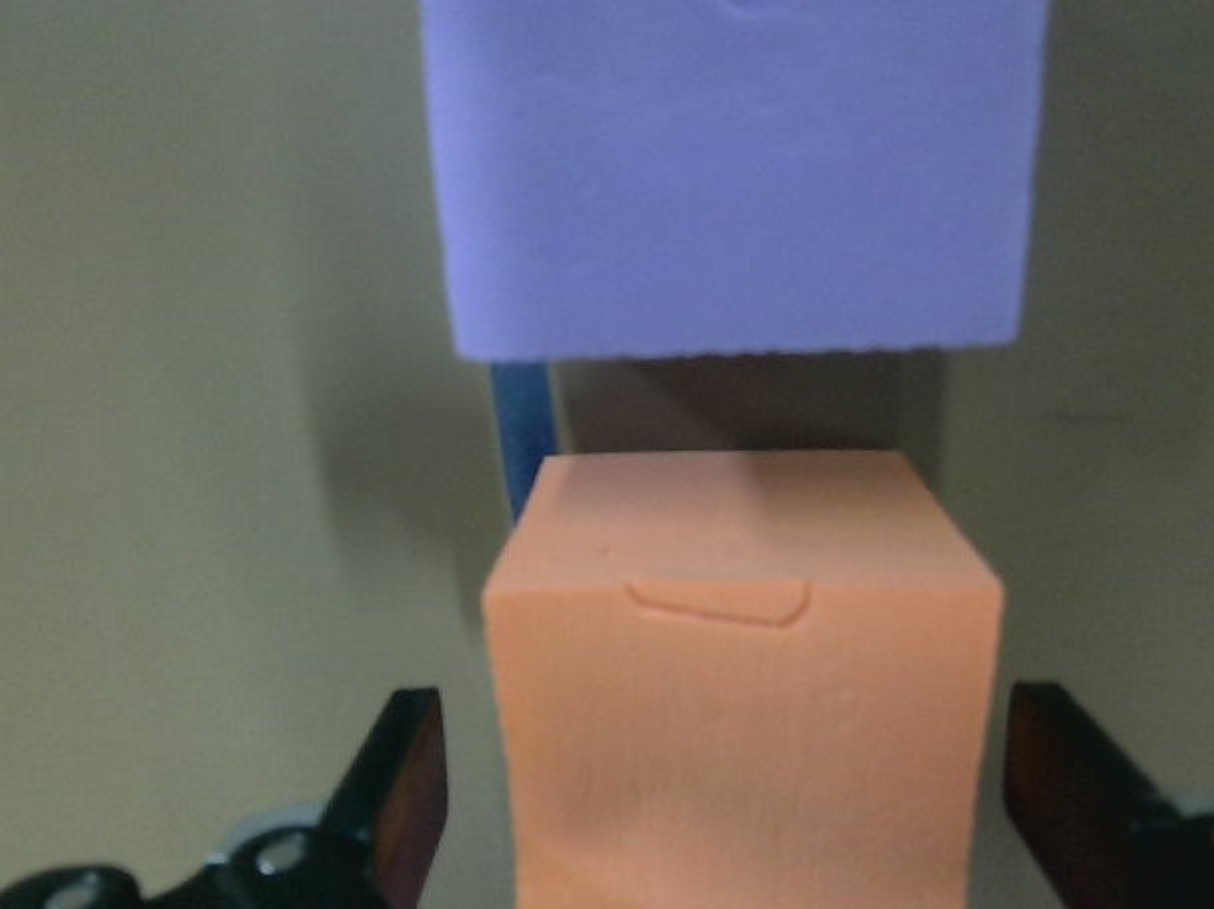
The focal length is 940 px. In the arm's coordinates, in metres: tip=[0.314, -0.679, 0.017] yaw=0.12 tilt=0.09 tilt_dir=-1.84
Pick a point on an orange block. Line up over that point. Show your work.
Orange block: at (740, 701)
Going straight down, the gripper lands at: (724, 704)
Error right in the picture ≈ 0.001 m
Error up in the picture ≈ 0.026 m
Picture right, in the arm's axes = (cos(yaw), sin(yaw)) = (cos(0.12), sin(0.12)) = (0.993, 0.120)
Picture up, in the arm's axes = (-sin(yaw), cos(yaw)) = (-0.120, 0.993)
Move = error right × picture right + error up × picture up = 0.001 × (0.993, 0.120) + 0.026 × (-0.120, 0.993) = (-0.002, 0.026) m
New position = tip + move = (0.314, -0.679) + (-0.002, 0.026) = (0.312, -0.653) m
Length of the move = √((-0.002)² + 0.026²) = 0.026 m
Already lined up (within 0.02 m)? 0.026 ≥ 0.02, so no
